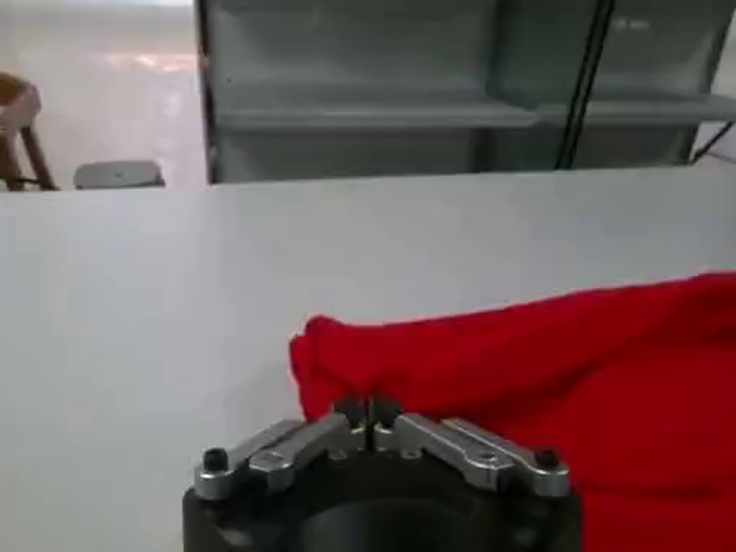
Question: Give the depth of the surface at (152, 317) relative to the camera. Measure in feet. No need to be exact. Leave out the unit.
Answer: 1

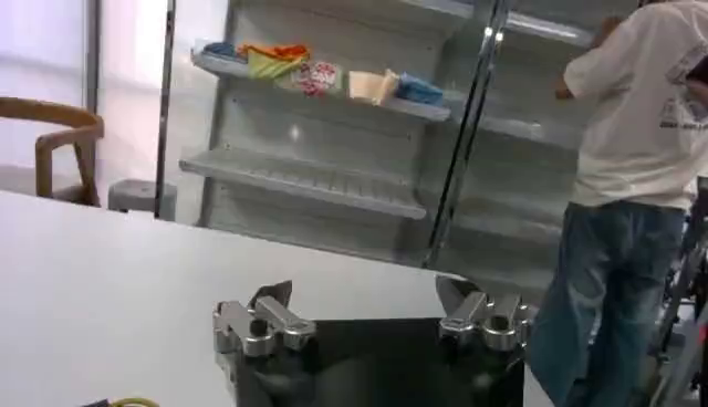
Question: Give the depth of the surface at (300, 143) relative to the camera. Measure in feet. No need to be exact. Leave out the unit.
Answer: 5

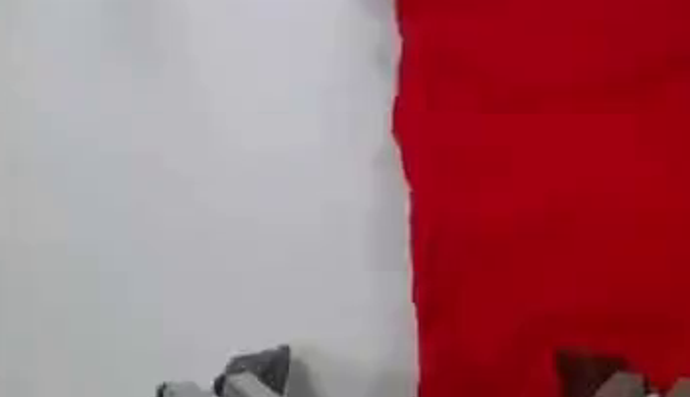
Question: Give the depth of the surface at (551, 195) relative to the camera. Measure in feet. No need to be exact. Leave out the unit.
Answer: 1

